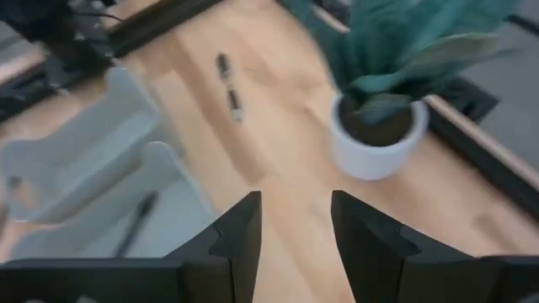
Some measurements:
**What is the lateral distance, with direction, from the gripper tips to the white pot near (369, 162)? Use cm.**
Right 9.5 cm

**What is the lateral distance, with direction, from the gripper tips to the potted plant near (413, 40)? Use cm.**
Right 9.6 cm

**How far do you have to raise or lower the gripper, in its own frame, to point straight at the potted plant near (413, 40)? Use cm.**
Up 6.4 cm

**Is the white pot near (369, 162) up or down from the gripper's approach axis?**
Down

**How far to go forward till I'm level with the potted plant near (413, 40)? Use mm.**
124 mm

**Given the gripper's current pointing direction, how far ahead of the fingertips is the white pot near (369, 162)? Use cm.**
17.3 cm

